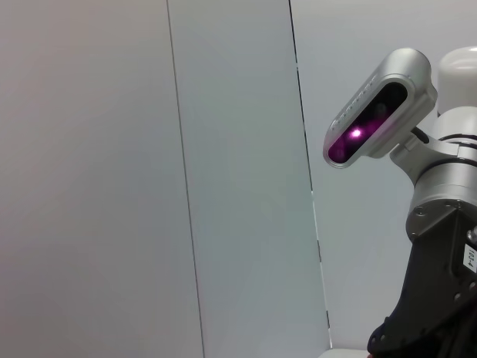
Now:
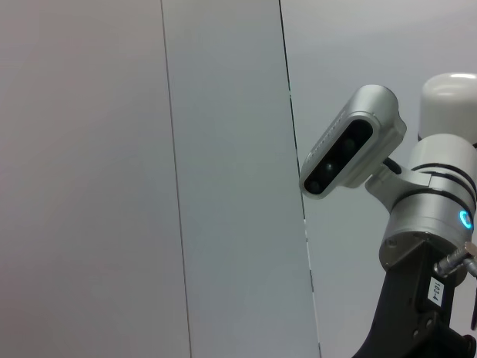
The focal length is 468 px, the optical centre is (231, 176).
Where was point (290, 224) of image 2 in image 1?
[299, 196]
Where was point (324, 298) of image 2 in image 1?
[333, 269]
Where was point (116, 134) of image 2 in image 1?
[123, 105]
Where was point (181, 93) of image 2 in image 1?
[188, 62]
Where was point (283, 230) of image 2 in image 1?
[292, 201]
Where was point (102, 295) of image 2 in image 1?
[114, 269]
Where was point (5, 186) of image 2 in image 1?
[12, 159]
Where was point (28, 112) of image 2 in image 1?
[33, 82]
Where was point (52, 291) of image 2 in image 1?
[63, 265]
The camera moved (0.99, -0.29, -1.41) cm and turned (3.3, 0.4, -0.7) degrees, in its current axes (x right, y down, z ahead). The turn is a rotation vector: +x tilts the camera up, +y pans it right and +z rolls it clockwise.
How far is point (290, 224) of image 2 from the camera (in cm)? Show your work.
Same point in image 1: (299, 196)
Lens distortion: small
Without the rotation = (299, 196) rotated by (-3.3, -0.4, 0.7) degrees = (296, 224)
Disparity in x = 296 - 290 = 6 px, too small to triangulate
Estimated depth ~ 95.7 cm
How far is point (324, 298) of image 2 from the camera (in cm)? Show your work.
Same point in image 1: (333, 269)
Lens distortion: small
Without the rotation = (333, 269) rotated by (-3.3, -0.4, 0.7) degrees = (330, 298)
Disparity in x = 330 - 324 = 6 px, too small to triangulate
Estimated depth ~ 97.6 cm
